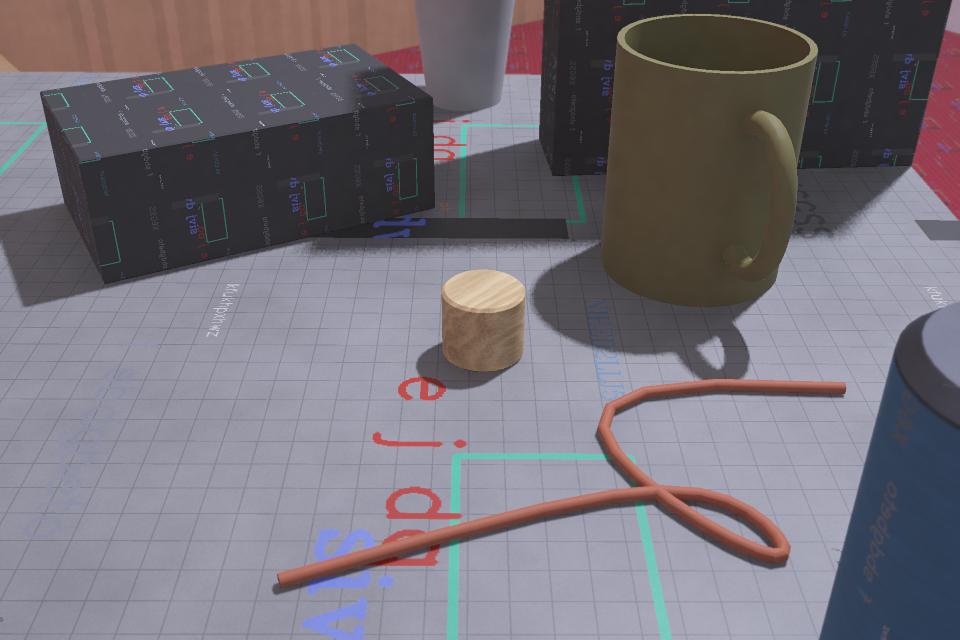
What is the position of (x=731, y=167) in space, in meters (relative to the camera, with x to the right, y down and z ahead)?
(0.104, -0.063, 0.432)

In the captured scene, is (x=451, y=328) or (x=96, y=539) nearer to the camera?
(x=96, y=539)

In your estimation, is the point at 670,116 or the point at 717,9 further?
the point at 717,9

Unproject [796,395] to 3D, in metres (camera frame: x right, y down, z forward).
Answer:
(0.124, 0.030, 0.411)

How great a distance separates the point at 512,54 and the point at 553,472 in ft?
11.327

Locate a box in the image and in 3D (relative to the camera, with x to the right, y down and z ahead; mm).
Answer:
[238, 156], at (-111, -75, 482)

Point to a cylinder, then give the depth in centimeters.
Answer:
(483, 320), 40.8 centimeters

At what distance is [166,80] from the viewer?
534 millimetres

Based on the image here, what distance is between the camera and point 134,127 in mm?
480

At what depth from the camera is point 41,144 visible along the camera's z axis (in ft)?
2.036

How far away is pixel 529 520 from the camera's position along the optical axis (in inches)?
13.69

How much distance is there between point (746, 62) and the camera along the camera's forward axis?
48.3 centimetres

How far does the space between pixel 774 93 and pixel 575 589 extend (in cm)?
21.7

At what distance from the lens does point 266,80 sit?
53.6cm

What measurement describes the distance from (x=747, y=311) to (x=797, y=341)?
0.029 meters

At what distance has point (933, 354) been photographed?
19.4 cm

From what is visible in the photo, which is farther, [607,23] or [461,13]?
[461,13]

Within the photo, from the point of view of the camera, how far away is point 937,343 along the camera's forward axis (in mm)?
197

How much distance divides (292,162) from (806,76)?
0.235m
